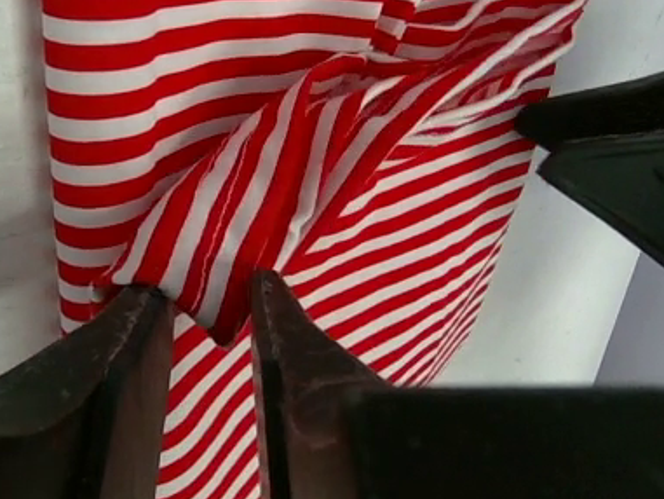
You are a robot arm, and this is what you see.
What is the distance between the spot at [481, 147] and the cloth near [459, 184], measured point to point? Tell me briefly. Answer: Just about 1.6 cm.
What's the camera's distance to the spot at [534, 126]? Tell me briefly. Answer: Roughly 27.0 cm from the viewpoint.
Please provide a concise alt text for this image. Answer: Dark gripper fingers hold a fold of striped fabric above a pale surface.
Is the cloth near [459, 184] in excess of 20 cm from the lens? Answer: yes
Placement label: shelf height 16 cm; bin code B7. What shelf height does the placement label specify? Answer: 16 cm
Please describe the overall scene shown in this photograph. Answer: A piece of red and white striped fabric lies on a pale surface, with part of it bunched and folded diagonally. Dark gripper fingers at the lower left appear to pinch the fold, and another black, pointed object extends in from the right.
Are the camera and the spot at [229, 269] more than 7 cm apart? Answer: yes
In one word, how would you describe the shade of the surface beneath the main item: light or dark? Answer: Light
